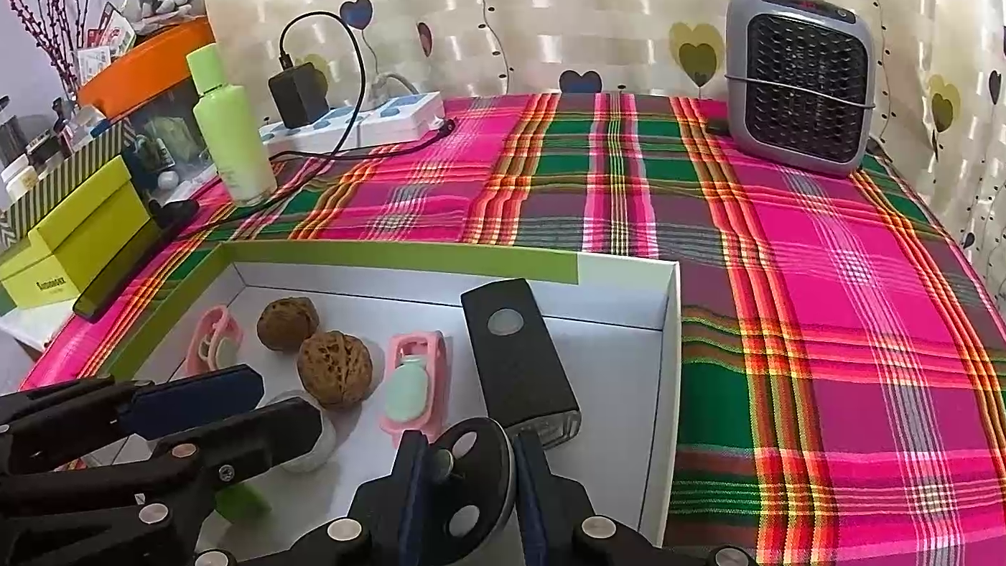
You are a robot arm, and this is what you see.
Query: how wide is the walnut at [334, 362], more than 0.063 m?
Result: No
Query: From the camera's point of view, which is nearer: the pink clip at [215, 346] or the walnut at [334, 362]?
Result: The walnut
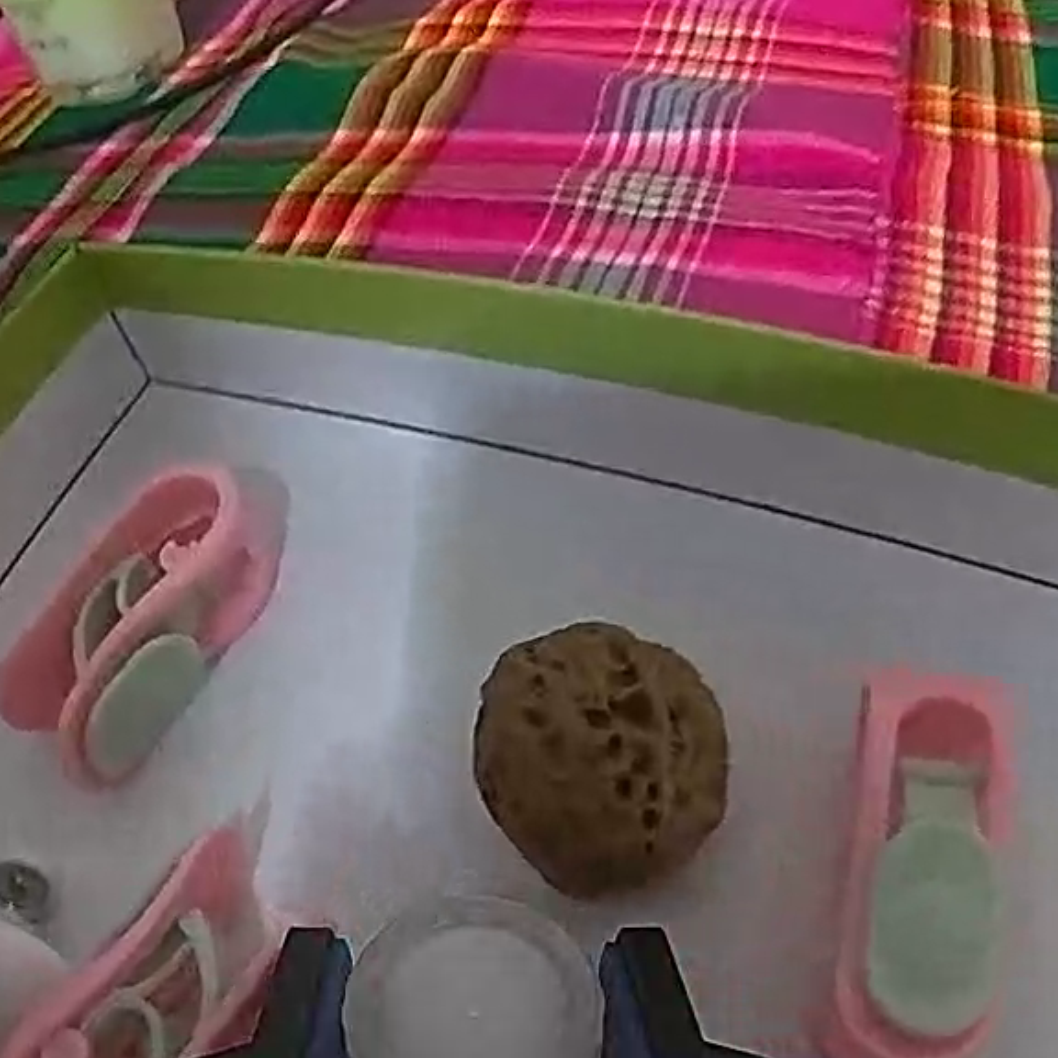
Query: how wide is the brown sponge ball at [597, 746], more than 0.054 m?
Result: No
